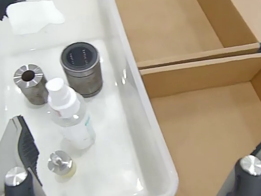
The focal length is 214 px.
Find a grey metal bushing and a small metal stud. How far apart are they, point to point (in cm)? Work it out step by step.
Grey metal bushing: at (28, 84), depth ~ 27.8 cm
Small metal stud: at (60, 165), depth ~ 23.9 cm
Gap across the image ~ 11.1 cm
Depth gap = 27.8 - 23.9 = 3.9 cm
Straight-line distance = sqrt(gap across the image**2 + depth gap**2) = sqrt(11.1**2 + 3.9**2) = 11.8 cm
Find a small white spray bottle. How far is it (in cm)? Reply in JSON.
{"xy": [70, 113], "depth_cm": 20.7}
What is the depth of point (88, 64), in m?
0.276
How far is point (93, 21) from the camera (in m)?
0.353
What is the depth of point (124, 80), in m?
0.311
